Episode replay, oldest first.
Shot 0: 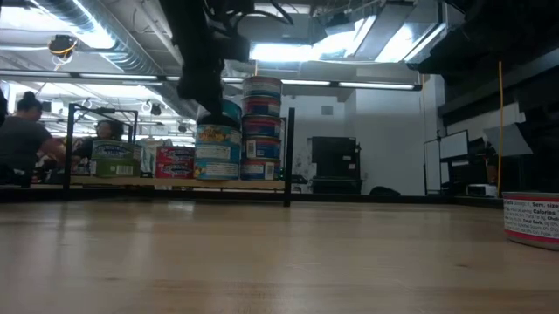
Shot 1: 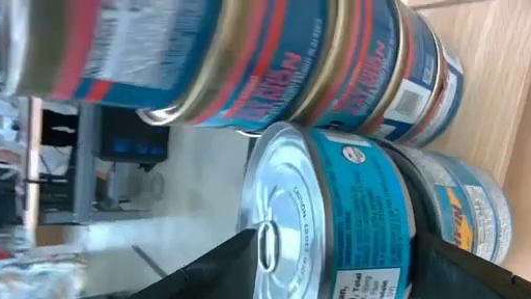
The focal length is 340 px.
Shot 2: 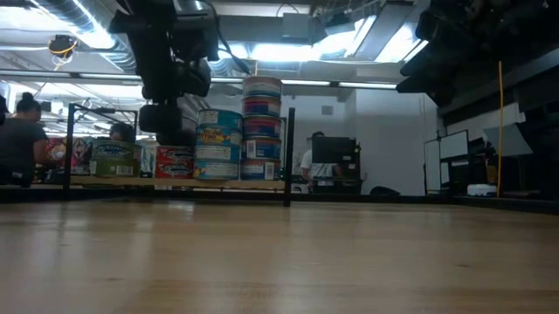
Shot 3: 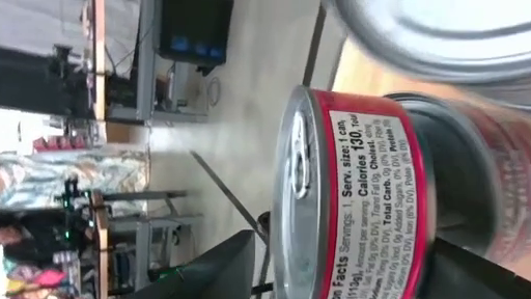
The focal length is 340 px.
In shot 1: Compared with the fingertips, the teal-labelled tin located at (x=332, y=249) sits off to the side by 2 millimeters to the left.
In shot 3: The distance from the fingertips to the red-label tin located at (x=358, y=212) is 26 millimeters.
